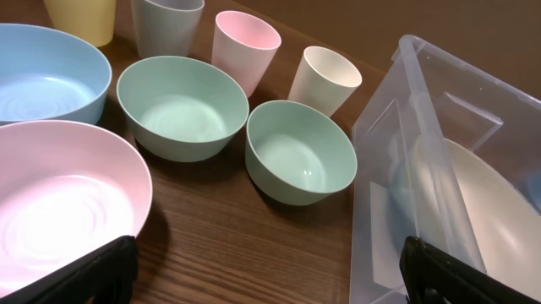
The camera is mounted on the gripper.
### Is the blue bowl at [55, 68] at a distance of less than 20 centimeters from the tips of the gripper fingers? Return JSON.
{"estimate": false}

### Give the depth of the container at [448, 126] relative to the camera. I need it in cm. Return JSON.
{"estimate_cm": 37.7}

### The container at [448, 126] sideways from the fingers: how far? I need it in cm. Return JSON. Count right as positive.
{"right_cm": 24.5}

